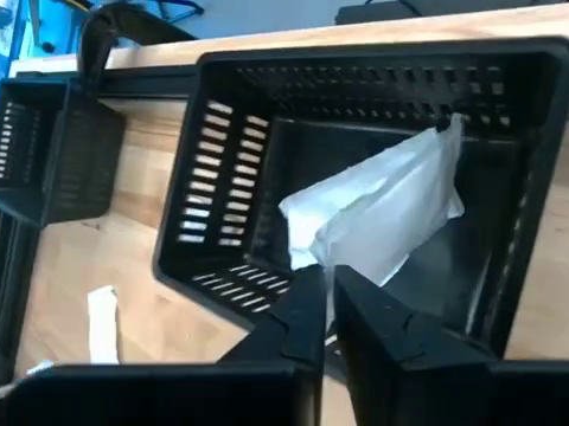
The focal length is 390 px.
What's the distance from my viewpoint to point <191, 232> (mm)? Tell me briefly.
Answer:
195 mm from the camera.
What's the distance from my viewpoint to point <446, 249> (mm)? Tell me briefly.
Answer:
151 mm from the camera.
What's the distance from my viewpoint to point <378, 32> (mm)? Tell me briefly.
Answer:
176 mm from the camera.
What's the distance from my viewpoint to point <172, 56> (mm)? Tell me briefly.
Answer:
270 mm from the camera.
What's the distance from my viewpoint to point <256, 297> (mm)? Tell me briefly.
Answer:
170 mm from the camera.
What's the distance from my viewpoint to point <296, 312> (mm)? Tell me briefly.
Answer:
74 mm from the camera.
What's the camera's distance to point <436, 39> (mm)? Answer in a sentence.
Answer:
The depth is 160 mm.
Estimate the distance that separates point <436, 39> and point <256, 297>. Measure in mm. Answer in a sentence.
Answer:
It's about 135 mm.
